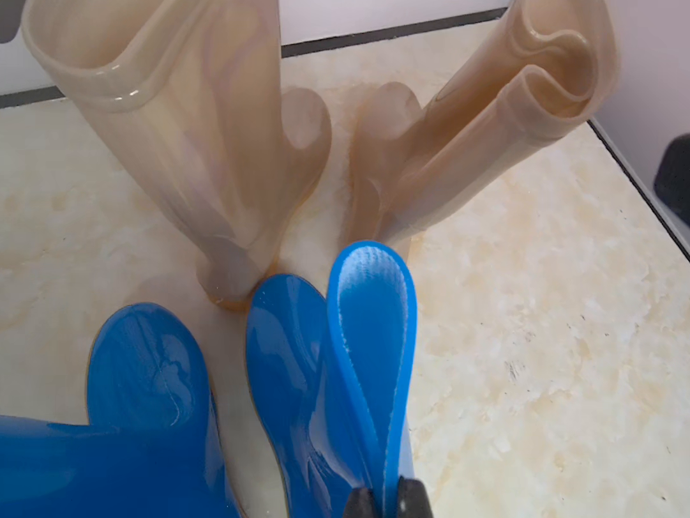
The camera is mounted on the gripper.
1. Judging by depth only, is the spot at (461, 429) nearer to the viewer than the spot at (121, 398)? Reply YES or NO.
NO
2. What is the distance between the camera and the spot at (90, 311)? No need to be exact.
38 centimetres
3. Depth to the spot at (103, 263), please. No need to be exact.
40 centimetres
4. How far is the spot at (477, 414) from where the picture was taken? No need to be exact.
39 centimetres
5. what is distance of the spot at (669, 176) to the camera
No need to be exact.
10 centimetres
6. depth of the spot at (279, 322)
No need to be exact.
35 centimetres
